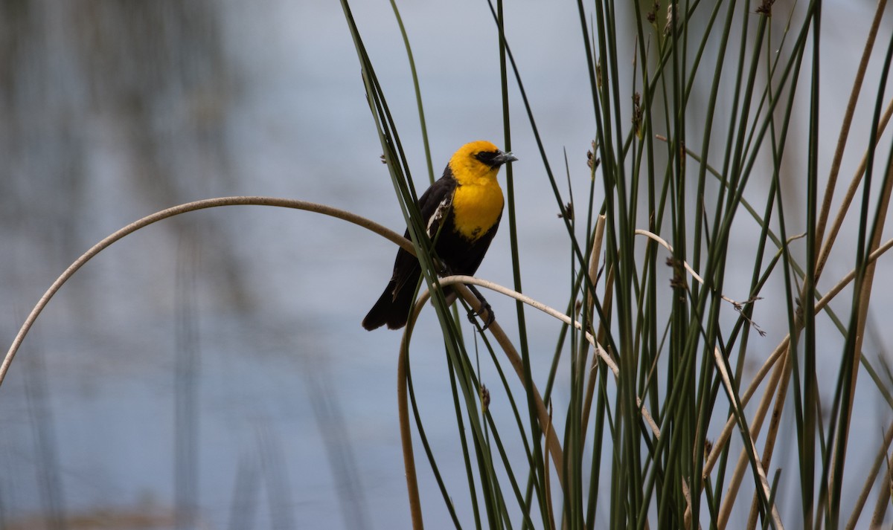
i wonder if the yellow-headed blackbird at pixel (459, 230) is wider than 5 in no
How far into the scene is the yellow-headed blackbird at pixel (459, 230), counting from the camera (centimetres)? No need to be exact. 106
